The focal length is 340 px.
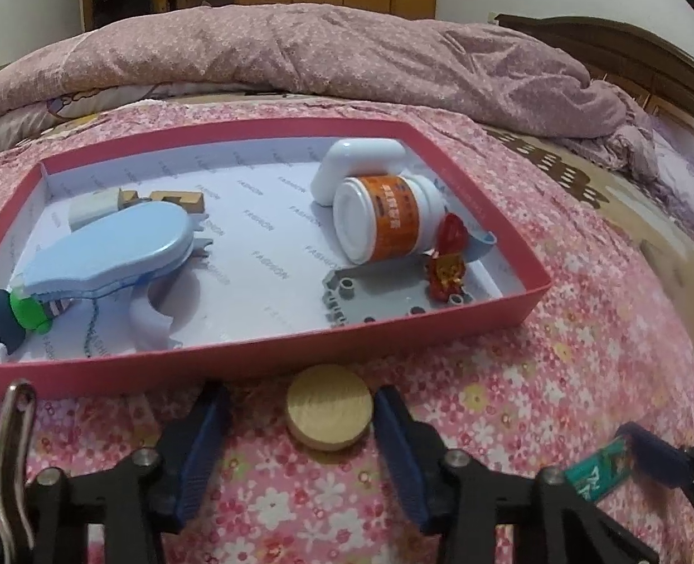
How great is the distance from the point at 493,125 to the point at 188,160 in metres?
0.594

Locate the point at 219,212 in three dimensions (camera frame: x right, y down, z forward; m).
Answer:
(-0.070, -0.040, 0.179)

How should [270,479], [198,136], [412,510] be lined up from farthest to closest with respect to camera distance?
1. [198,136]
2. [270,479]
3. [412,510]

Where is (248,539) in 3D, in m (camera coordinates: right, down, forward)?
(-0.028, 0.081, 0.082)

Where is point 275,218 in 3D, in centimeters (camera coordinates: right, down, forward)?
(-3.9, -3.5, 18.2)

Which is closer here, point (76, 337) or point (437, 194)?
point (76, 337)

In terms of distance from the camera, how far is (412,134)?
0.782ft

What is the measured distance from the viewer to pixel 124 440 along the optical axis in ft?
0.305

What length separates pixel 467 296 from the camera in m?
0.157

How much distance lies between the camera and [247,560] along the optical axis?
7.7 cm

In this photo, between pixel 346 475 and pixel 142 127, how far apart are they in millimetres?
389

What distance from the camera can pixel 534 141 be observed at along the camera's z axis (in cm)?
56.0

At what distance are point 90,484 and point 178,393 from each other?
0.057 meters

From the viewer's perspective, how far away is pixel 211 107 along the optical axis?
0.372m

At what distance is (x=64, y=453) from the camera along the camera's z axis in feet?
0.266

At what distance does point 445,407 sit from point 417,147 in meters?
0.184

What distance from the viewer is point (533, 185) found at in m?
0.318

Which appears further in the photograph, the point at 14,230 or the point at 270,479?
the point at 14,230

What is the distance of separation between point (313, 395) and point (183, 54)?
0.646m

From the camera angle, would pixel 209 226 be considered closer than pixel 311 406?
No

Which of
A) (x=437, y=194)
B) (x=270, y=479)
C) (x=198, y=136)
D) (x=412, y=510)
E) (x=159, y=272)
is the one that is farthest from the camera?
(x=198, y=136)

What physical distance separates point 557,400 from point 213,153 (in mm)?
254

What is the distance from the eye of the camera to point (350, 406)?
0.111 meters
